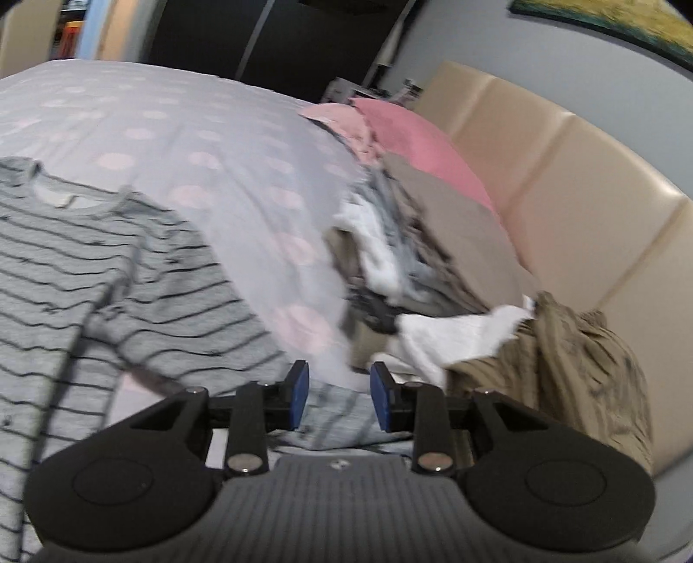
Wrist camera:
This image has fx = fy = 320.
Input: At which pixel can you see the dotted bedspread, and how far away, in metres? If something is missing from the image, reply none.
Output: (195, 130), 0.65m
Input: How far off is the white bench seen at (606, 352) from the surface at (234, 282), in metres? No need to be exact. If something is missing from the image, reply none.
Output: none
